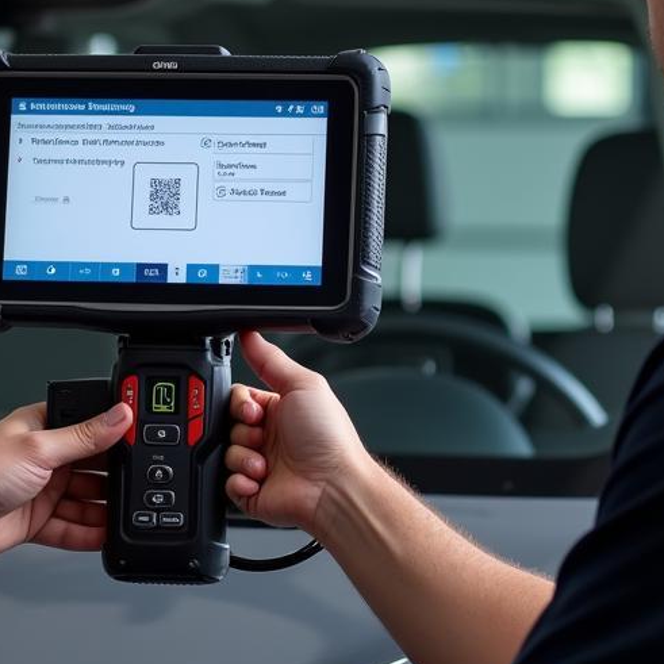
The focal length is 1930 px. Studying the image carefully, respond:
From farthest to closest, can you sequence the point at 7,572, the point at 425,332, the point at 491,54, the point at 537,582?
the point at 491,54 > the point at 425,332 > the point at 7,572 > the point at 537,582

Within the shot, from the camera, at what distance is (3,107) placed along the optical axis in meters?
1.71

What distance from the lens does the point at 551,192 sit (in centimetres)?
987

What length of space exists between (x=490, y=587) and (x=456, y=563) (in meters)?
0.04

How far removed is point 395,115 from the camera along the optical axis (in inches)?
116

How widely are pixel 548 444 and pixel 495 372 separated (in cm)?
29

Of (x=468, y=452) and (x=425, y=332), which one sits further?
(x=425, y=332)

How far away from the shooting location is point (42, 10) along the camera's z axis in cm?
247

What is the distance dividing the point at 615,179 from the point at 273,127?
1.06m

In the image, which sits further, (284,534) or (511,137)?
(511,137)

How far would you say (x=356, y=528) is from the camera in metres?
1.72

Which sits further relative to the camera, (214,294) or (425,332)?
(425,332)

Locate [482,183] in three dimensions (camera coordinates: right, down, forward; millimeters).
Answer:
(780, -773, 10025)

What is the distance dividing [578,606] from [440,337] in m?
1.49

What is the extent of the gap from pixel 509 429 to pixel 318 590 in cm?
46

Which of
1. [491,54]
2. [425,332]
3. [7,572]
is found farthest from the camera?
[491,54]

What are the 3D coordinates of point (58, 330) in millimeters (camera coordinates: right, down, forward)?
(-345, -2, 2433)

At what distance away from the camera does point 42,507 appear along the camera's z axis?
1.78 m

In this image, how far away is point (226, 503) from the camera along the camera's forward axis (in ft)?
5.68

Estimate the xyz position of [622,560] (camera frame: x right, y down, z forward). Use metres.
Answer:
(0.17, 0.13, 1.12)

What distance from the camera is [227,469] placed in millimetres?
1710

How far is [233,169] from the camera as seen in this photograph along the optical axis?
170 centimetres

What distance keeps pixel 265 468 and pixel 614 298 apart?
3.10 ft
